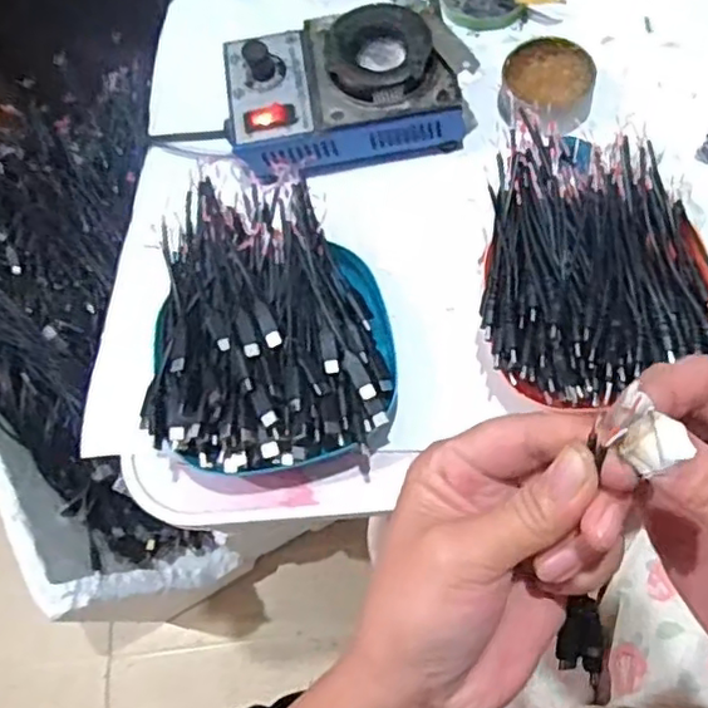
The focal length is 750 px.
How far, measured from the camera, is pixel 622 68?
1.709 feet

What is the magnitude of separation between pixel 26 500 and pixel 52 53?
454mm

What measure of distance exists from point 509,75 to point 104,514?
63.3cm

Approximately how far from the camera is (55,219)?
84.4 centimetres

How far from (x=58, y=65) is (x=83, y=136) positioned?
76 millimetres

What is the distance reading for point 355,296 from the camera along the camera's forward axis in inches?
17.93

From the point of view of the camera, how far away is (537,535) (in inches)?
9.02

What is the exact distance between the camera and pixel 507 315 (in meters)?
0.416

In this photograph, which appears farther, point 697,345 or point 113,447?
point 113,447

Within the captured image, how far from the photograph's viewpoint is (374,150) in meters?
0.508

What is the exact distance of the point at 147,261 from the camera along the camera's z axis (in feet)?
1.745

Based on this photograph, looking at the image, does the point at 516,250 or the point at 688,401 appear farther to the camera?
the point at 516,250

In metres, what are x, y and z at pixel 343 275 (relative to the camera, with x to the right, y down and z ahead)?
(-0.003, -0.047, 0.462)

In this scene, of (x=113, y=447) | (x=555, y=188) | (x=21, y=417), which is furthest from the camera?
(x=21, y=417)

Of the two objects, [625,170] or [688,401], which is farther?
[625,170]

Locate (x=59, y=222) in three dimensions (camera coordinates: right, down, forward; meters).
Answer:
(-0.288, -0.132, 0.843)

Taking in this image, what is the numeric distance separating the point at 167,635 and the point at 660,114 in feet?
2.659

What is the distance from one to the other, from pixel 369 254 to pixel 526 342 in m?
0.143

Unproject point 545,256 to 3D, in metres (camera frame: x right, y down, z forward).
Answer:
(0.110, -0.056, 0.417)

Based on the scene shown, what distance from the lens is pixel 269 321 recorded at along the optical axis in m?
0.438

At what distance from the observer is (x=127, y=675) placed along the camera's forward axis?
37.49 inches

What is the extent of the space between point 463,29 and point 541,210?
204 millimetres

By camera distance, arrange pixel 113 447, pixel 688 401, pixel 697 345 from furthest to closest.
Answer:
pixel 113 447 > pixel 697 345 > pixel 688 401
